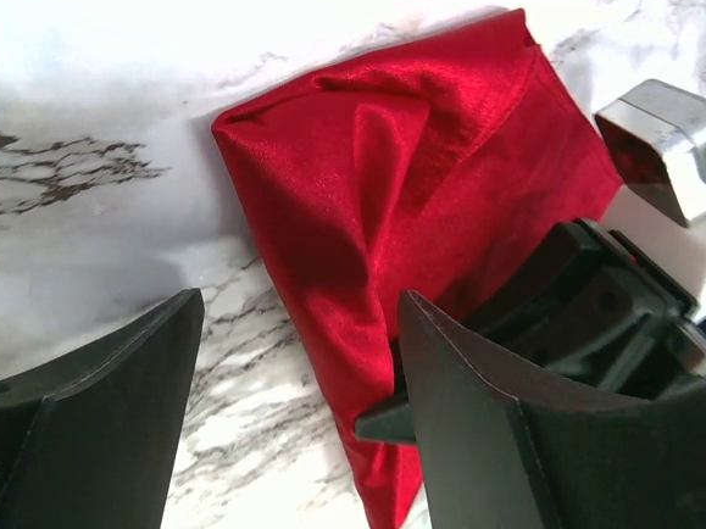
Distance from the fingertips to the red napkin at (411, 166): seventy millimetres.
